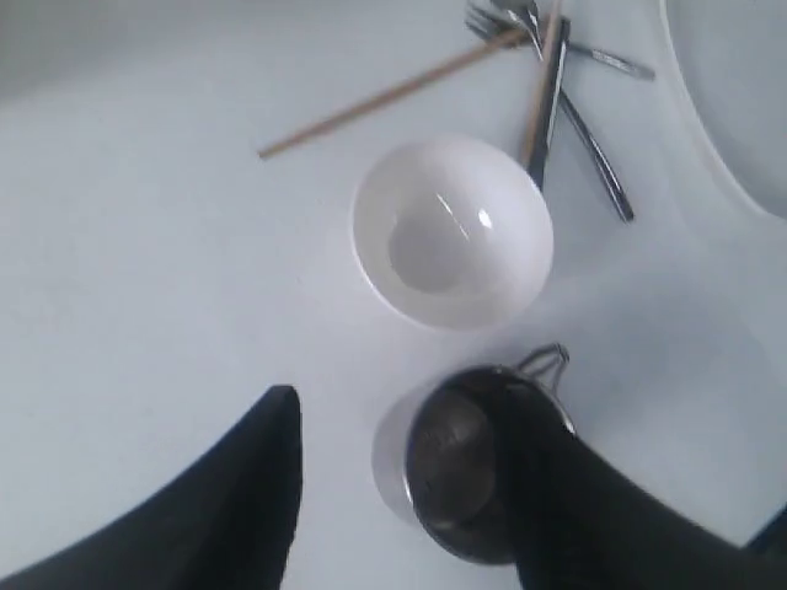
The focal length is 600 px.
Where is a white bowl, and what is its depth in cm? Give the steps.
Position in the image: (455, 240)
Opposite edges: (432, 141), (473, 327)
Size in the image = √((473 - 432)² + (327 - 141)²) = 190 px
Real size ≈ 10.4 cm
Distance from the camera = focal length × real size / size in the image = 600 × 10.4 / 190 = 32.8 cm
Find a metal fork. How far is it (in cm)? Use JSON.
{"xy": [485, 23], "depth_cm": 42.8}
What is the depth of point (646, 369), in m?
0.372
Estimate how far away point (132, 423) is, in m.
0.294
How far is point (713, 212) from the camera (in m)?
0.424
